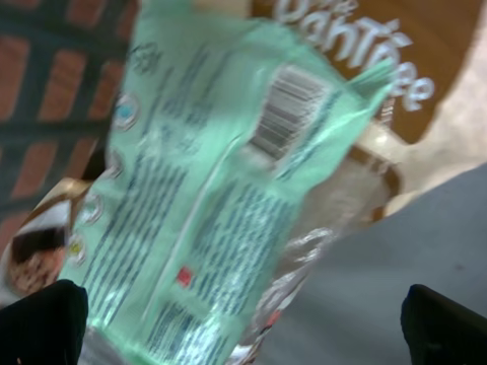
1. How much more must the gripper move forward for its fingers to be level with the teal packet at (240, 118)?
I'd say 0.9 inches.
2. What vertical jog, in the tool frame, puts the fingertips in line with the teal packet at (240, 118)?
The gripper should go 1.9 inches up.
